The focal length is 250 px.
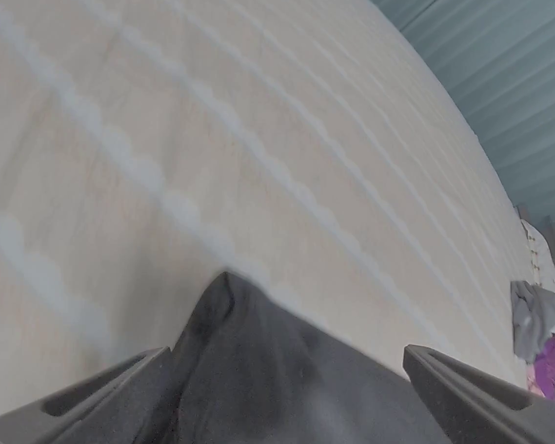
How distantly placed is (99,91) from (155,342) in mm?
155

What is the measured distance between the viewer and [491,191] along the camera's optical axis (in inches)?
26.55

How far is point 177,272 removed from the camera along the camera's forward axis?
12.9 cm

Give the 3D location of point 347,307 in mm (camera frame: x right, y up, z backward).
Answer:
(54, -65, -183)

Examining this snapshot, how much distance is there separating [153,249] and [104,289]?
32mm

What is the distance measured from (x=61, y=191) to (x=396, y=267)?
26.8cm

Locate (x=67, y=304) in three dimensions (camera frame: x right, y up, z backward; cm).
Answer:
(-9.8, -3.7, -9.4)

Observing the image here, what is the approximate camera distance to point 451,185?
415 millimetres

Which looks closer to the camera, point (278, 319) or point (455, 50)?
point (278, 319)

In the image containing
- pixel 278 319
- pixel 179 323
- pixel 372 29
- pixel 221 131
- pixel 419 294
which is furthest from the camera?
pixel 372 29

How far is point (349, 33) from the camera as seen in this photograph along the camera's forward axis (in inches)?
16.92

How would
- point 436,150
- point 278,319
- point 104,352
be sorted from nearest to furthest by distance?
1. point 104,352
2. point 278,319
3. point 436,150

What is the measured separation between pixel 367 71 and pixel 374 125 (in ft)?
0.496

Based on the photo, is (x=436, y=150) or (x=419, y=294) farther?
(x=436, y=150)

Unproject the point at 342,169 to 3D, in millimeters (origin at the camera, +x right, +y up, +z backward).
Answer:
(62, 50, -236)

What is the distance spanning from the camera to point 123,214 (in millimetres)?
123

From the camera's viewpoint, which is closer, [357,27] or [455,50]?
[357,27]

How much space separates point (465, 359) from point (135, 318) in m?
0.382

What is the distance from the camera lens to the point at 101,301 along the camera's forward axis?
10.4 cm

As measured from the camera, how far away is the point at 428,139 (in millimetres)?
430

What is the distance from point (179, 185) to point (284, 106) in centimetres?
13.0

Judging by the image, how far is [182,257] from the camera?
13.3 centimetres

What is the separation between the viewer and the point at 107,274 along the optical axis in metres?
0.109
